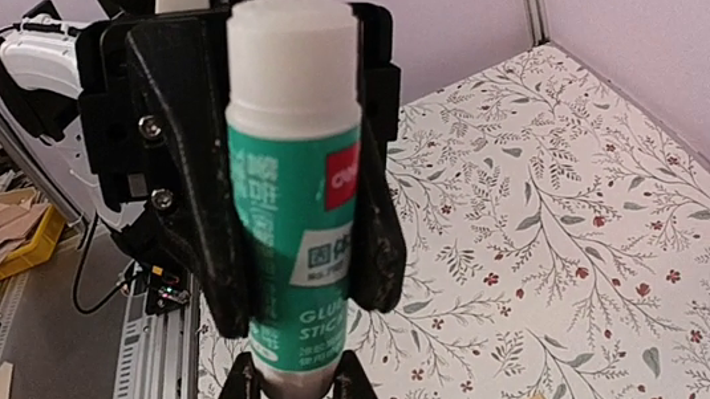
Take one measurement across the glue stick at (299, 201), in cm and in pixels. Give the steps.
Real size ≈ 1.8 cm
Opposite edges: (235, 201), (355, 201)
Apparent size = 355 - 235 = 120 px
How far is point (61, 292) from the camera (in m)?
0.774
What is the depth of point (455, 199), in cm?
57.5
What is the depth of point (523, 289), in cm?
43.0
